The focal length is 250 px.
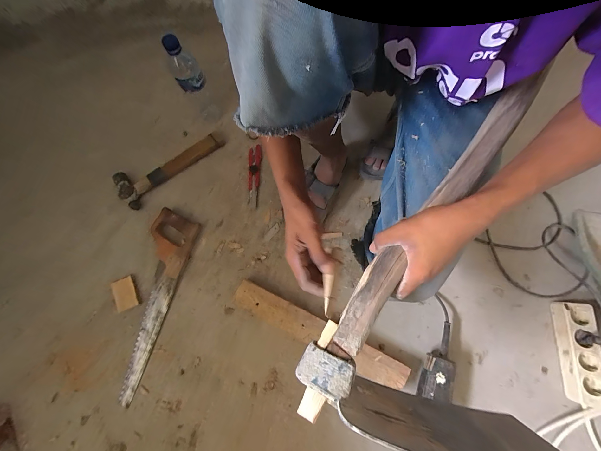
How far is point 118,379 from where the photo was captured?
1.916ft

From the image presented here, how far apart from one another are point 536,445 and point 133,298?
0.732 meters

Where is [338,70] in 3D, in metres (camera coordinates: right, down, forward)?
(0.034, -0.139, 0.228)

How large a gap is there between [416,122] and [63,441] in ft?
3.039

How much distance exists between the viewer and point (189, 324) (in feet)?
1.950

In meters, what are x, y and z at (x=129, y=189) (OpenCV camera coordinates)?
(-0.444, -0.094, 0.660)

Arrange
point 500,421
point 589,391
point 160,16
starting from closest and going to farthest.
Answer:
point 500,421, point 589,391, point 160,16

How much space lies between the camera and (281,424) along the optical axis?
0.548 metres

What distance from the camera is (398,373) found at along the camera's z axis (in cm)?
53.4

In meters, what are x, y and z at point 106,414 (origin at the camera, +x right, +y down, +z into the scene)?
(-0.427, 0.416, 0.558)

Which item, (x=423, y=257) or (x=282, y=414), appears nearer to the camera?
(x=423, y=257)

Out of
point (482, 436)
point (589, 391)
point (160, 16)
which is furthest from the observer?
point (160, 16)

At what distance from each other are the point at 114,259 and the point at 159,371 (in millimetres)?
290

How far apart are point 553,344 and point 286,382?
0.611 meters

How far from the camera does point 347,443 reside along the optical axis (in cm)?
53.4

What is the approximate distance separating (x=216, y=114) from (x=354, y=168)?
44.3 cm

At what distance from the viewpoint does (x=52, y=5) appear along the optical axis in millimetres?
771

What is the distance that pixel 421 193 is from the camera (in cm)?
36.4

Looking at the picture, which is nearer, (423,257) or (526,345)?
(423,257)

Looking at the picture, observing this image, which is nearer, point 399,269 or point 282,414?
point 399,269

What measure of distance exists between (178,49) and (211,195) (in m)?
0.325

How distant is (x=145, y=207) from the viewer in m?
0.662

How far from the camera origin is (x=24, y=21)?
2.554ft
